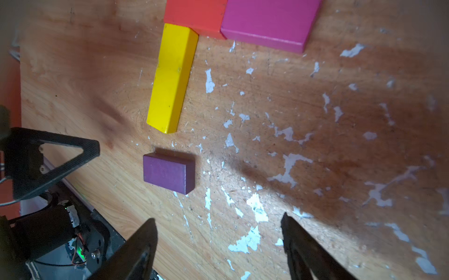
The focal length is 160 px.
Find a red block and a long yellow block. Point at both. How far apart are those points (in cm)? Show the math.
Red block: pixel (198, 15), depth ~ 12.7 cm
Long yellow block: pixel (180, 38), depth ~ 14.0 cm
Difference in the image plane ~ 2.1 cm
Depth difference = 14.0 - 12.7 = 1.3 cm
Distance = sqrt(difference in the image plane**2 + depth difference**2) = sqrt(2.1**2 + 1.3**2) = 2.5 cm
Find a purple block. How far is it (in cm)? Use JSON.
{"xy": [169, 172], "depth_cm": 15.8}
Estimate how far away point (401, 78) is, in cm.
9.0
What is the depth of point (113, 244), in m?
0.243
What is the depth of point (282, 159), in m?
0.123
